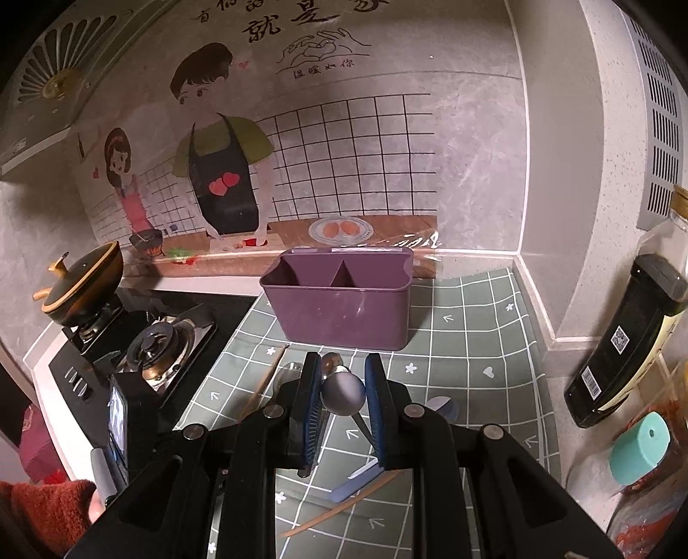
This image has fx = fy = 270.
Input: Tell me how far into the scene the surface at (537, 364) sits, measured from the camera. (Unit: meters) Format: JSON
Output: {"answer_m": 0.244}
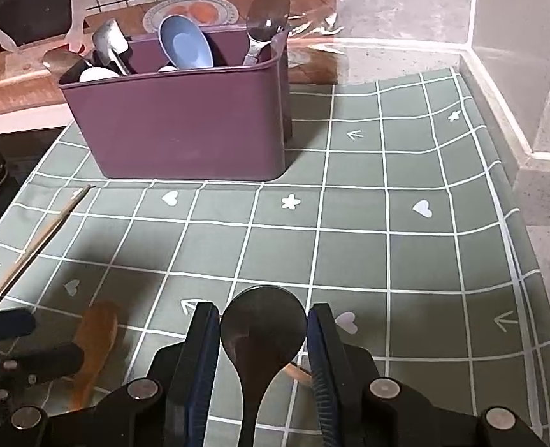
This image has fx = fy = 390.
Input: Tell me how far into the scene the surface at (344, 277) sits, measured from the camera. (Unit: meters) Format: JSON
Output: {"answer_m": 0.251}
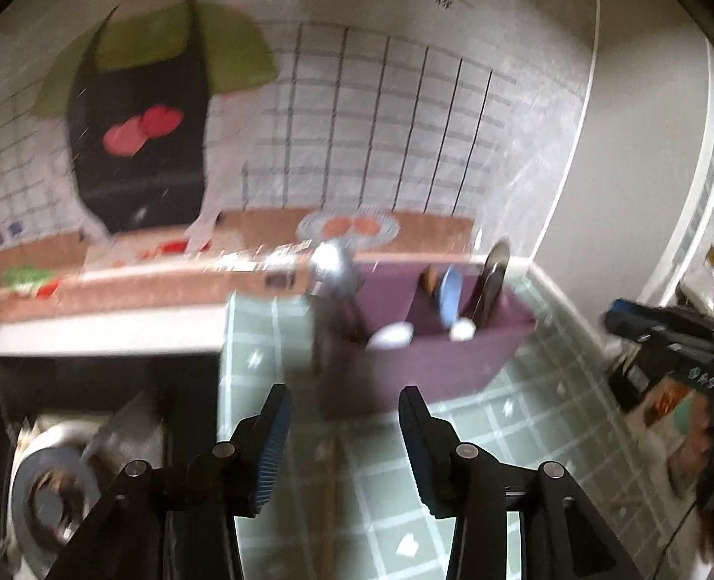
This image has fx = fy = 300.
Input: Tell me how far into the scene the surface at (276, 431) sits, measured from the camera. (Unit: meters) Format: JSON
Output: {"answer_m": 0.086}
